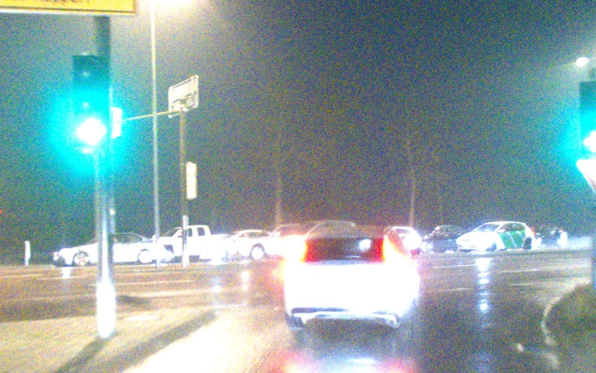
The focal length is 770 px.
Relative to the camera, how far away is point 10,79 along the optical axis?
938cm

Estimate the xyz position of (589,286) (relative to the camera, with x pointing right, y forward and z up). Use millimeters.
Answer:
(5162, 13828, -1698)

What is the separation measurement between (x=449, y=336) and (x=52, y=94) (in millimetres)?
6031

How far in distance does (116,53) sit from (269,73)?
38.4 metres

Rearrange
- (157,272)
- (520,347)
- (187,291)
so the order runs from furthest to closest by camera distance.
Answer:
(157,272) > (187,291) > (520,347)

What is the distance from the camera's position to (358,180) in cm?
5921

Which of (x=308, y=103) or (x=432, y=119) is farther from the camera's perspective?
(x=432, y=119)

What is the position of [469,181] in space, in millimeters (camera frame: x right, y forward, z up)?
(15454, 70237, 465)

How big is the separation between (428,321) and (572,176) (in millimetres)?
3215

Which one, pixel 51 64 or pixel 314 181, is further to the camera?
pixel 314 181

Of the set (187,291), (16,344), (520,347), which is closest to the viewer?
(16,344)

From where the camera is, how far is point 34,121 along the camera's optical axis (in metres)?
9.35

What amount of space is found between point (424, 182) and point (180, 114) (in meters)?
30.4

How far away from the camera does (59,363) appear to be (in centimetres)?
779

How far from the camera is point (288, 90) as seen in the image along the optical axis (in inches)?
1816

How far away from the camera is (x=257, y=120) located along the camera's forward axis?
147ft

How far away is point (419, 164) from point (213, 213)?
16.0m

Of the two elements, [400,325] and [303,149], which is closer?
[400,325]

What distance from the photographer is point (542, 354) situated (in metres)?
9.20

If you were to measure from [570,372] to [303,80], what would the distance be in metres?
40.3

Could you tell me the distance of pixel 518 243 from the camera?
37483 mm

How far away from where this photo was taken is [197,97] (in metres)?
26.1

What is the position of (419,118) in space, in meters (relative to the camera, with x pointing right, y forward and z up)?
(8.22, 52.72, 4.39)
